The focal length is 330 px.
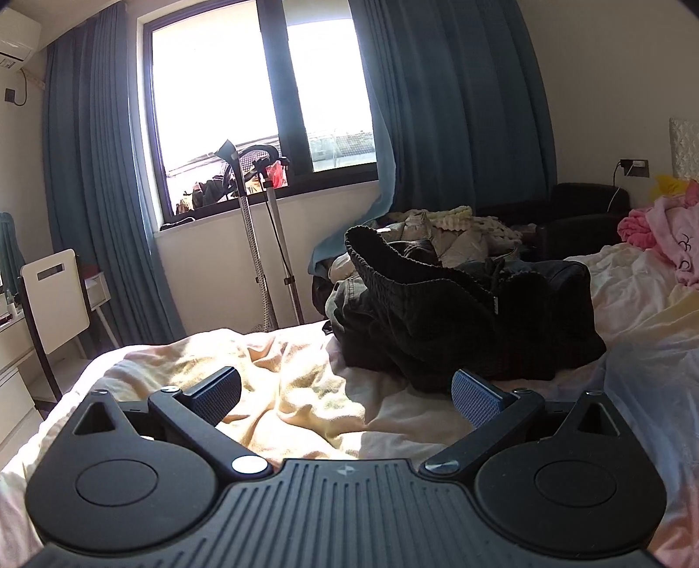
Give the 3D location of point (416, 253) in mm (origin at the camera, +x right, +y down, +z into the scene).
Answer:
(102, -56, 457)

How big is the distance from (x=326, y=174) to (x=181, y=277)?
96.1cm

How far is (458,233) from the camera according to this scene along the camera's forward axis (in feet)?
4.03

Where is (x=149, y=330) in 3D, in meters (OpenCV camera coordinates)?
(-1.072, 0.206, 1.562)

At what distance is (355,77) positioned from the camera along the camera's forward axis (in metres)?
1.56

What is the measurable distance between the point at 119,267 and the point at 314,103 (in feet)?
4.58

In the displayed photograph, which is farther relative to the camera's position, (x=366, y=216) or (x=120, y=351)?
(x=366, y=216)

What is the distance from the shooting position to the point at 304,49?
1.48m

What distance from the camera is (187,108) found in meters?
1.53

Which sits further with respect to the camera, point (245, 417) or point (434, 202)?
point (434, 202)

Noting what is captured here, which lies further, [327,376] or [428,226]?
[428,226]

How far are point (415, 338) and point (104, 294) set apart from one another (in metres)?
1.70

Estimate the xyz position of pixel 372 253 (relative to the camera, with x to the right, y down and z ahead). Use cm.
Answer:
(3.3, -4.6, 38.9)

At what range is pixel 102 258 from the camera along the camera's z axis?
142.9 centimetres

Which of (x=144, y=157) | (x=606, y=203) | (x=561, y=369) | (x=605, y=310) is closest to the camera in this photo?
(x=561, y=369)

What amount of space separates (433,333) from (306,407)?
0.16m

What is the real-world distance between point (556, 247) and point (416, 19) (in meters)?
1.40

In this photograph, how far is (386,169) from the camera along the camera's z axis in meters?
1.49

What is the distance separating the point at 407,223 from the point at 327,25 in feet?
4.47

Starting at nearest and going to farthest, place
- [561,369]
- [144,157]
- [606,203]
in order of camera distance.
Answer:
[561,369] → [606,203] → [144,157]

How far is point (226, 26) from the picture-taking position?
138.4cm

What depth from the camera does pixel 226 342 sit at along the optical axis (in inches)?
18.68

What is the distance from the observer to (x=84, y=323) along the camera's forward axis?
3.415 ft
